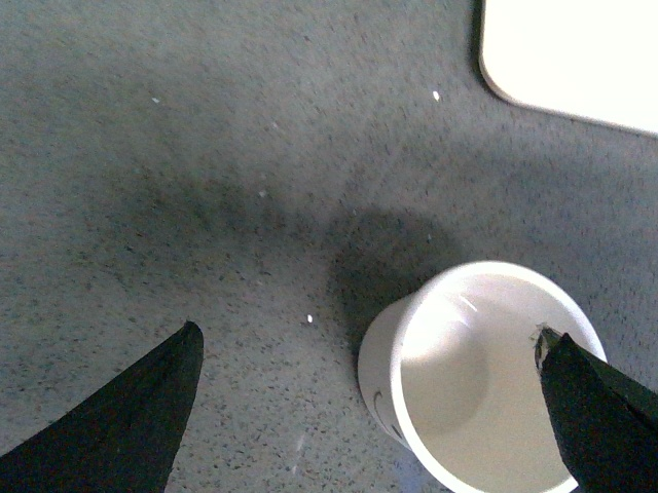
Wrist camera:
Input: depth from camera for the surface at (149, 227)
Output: 232 mm
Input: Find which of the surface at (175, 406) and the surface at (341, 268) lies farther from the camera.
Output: the surface at (341, 268)
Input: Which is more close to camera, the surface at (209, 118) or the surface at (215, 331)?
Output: the surface at (215, 331)
